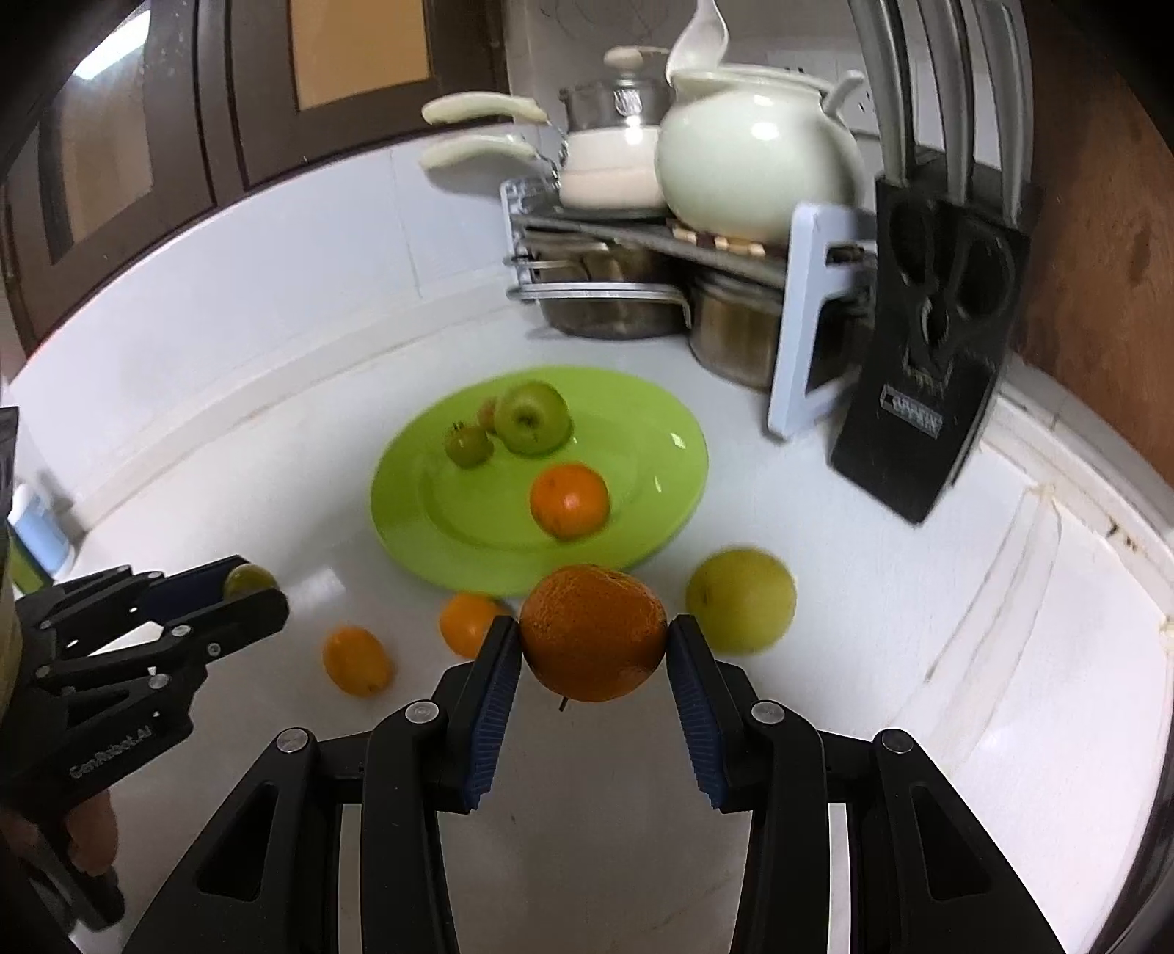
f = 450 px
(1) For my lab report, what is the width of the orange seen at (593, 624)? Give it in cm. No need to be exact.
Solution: approx. 4 centimeters
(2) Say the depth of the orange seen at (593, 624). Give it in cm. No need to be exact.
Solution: approx. 11 centimeters
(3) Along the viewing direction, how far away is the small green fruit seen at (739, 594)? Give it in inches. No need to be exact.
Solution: approx. 7 inches
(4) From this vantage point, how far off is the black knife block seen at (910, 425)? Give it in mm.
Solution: approx. 220 millimeters
